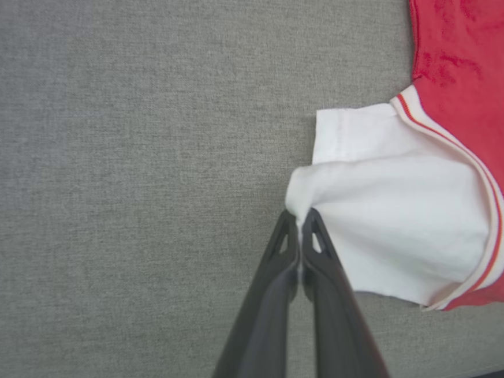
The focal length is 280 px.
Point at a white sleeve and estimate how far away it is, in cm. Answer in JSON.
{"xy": [392, 189], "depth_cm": 13.9}
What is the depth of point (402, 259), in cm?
14.9
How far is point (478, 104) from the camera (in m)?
0.181
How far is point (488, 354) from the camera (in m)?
0.190
